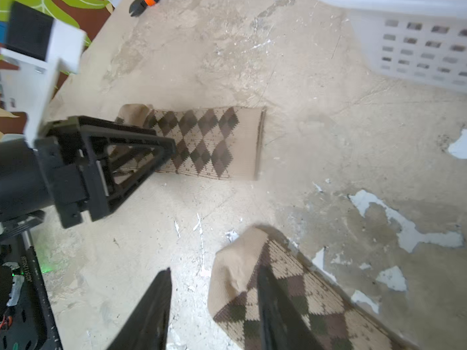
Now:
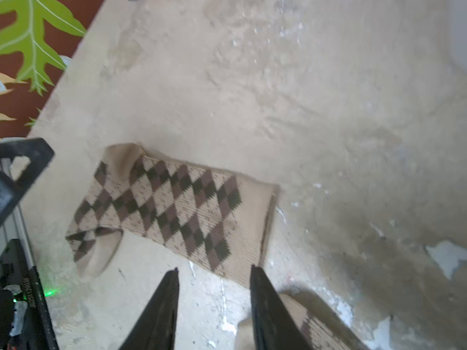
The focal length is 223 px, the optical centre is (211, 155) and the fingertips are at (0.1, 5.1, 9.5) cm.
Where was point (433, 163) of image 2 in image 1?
[355, 137]
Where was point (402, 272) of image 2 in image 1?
[332, 215]
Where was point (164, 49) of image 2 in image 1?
[161, 57]
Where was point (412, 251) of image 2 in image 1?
[340, 199]
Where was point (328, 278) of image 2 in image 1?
[282, 225]
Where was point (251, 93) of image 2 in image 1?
[230, 91]
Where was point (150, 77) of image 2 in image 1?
[148, 79]
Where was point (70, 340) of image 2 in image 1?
[65, 306]
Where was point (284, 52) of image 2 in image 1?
[256, 60]
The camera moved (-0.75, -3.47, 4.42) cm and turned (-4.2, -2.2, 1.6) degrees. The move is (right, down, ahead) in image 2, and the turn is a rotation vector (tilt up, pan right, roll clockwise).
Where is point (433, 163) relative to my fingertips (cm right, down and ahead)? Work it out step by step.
Same point in image 1: (355, 137)
Lens distortion: small
With the camera's turn undone = (355, 137) rotated by (4.2, 2.2, -1.6) degrees = (368, 115)
Disparity in x = 368 - 433 = -65 px
Pixels from centre = 368 - 211 = 157 px
Depth = (focal length * move right - pixels from centre * move ahead) / disparity = (223 * (-0.75) - 157 * 4.42) / (-65) = (-167.25 - 693.94) / (-65) = -861.19 / (-65) = 13.2 cm
Right of the camera = (x - centre x) * depth / focal length = (433 - 211) * 13.2 / 223 = 13.1 cm
Down from the camera = (y - centre y) * depth / focal length = (163 - 155) * 13.2 / 223 = 0.5 cm
Offset = (right, down, depth) - fingertips = (13.1, 0.5, 13.2) - (0.1, 5.1, 9.5) = (13.0, -4.6, 3.7) cm
Would closing now pinch that exact spot? no
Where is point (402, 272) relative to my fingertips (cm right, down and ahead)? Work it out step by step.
Same point in image 1: (332, 215)
Lens distortion: small
With the camera's turn undone = (332, 215) rotated by (4.2, 2.2, -1.6) degrees = (343, 195)
Disparity in y = 195 - 272 = -77 px
Pixels from centre = 195 - 155 = 40 px
Depth = (focal length * move down - pixels from centre * move ahead) / disparity = (223 * (-3.47) - 40 * 4.42) / (-77) = (-773.81 - 176.8) / (-77) = -950.61 / (-77) = 12.3 cm
Right of the camera: about 10.5 cm
Down from the camera: about 6.1 cm
Offset = (right, down, depth) - fingertips = (10.5, 6.1, 12.3) - (0.1, 5.1, 9.5) = (10.4, 1.0, 2.8) cm
Would closing now pinch that exact spot? no
